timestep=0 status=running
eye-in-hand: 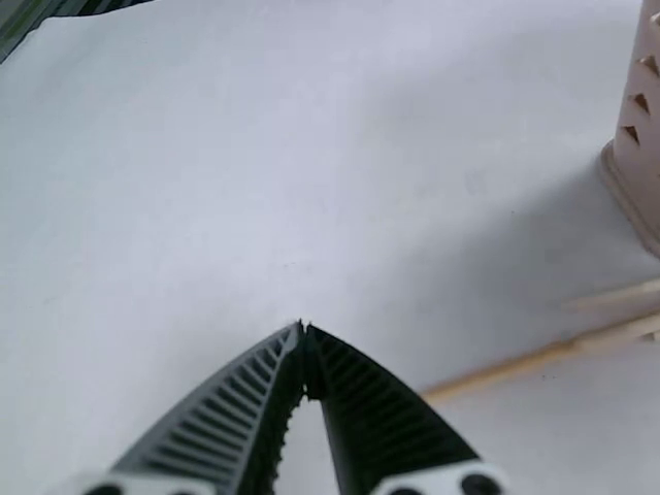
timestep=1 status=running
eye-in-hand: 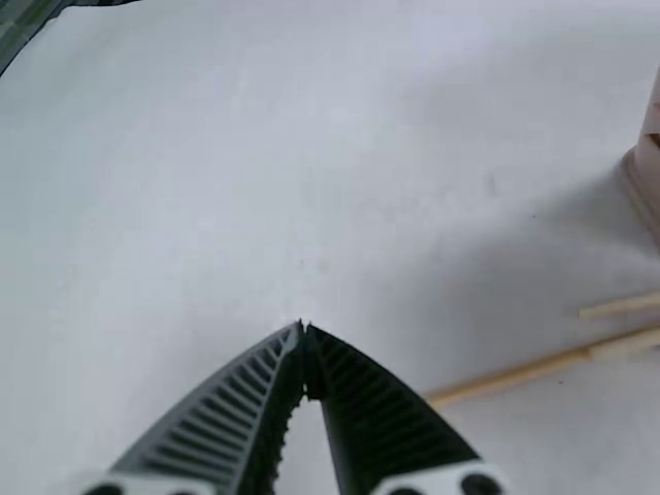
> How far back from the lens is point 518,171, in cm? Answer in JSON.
{"estimate_cm": 22}
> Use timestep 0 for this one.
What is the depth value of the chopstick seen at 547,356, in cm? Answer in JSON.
{"estimate_cm": 17}
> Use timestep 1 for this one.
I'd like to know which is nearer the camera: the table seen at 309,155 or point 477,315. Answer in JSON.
{"estimate": "point 477,315"}
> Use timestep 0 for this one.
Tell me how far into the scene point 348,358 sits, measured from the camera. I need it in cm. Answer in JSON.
{"estimate_cm": 12}
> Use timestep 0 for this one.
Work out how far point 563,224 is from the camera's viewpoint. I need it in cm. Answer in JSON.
{"estimate_cm": 20}
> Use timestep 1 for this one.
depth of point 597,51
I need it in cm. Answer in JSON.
{"estimate_cm": 25}
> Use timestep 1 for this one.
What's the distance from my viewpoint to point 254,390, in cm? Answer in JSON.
{"estimate_cm": 10}
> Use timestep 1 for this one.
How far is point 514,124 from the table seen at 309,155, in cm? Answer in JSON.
{"estimate_cm": 11}
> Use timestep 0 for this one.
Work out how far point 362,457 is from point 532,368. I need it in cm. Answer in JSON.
{"estimate_cm": 11}
